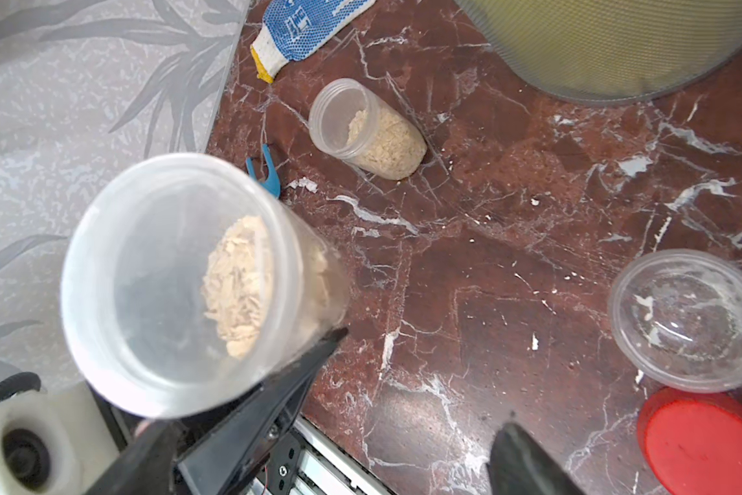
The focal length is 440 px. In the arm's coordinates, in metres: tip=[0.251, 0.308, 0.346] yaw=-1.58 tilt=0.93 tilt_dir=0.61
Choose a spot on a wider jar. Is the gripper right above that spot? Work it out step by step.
Wider jar: at (357, 128)
Spot straight below the gripper: (583, 349)
Gap right in the picture ≈ -0.142 m
Gap up in the picture ≈ 0.174 m
Picture right, in the arm's axes = (cos(yaw), sin(yaw)) = (cos(-1.58), sin(-1.58)) = (-0.009, -1.000)
Picture up, in the arm's axes = (-sin(yaw), cos(yaw)) = (1.000, -0.009)
Move = gap right * picture right + gap up * picture up = -0.142 * (-0.009, -1.000) + 0.174 * (1.000, -0.009) = (0.175, 0.140) m
Goal = tip + move = (0.251, 0.308) + (0.175, 0.140) = (0.426, 0.448) m
Distance to move = sqrt(0.175^2 + 0.140^2) = 0.224 m
Lined up (within 0.02 m)? 0.224 >= 0.02, so no
